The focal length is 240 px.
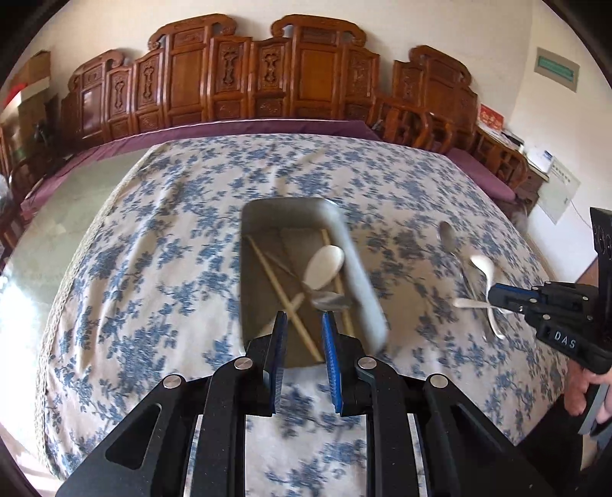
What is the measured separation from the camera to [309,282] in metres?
0.268

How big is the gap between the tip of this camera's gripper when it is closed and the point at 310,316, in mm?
120

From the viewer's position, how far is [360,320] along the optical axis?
241 millimetres

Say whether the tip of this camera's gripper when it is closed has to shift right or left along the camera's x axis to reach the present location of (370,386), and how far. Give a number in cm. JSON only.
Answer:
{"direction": "right", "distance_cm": 2.2}

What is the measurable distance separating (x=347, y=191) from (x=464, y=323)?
0.301 m

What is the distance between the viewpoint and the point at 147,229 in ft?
0.992

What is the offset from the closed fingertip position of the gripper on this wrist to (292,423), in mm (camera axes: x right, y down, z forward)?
(-12, 110, 42)

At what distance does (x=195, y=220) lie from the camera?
332mm

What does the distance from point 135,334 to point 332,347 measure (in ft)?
0.776

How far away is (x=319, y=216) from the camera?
0.317 meters

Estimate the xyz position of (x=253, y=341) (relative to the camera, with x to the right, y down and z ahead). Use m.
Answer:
(-0.023, 0.035, 0.096)

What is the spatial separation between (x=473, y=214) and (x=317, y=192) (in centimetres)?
37.4

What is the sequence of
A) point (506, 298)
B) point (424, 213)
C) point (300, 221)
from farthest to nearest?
point (424, 213) > point (300, 221) > point (506, 298)

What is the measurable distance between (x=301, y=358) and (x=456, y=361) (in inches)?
7.27

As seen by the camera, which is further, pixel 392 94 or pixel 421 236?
pixel 392 94

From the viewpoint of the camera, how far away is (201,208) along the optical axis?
0.348 meters

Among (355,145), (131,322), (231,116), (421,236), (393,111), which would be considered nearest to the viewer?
(131,322)

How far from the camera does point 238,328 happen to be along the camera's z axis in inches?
9.00

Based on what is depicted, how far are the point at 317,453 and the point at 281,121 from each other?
4.021 ft

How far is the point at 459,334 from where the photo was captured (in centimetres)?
24.4

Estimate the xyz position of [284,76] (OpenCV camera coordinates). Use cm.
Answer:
(-11.4, -96.4, 95.2)

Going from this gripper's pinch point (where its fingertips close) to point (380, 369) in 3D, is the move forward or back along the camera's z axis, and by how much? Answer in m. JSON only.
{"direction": "back", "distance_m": 0.057}

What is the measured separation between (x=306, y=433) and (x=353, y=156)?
0.566 meters

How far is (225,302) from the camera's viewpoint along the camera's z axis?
9.76 inches

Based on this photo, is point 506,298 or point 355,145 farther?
point 355,145

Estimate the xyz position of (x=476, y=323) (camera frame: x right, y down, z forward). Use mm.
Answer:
(236, 88, 255)

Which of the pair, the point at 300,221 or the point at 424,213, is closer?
the point at 300,221
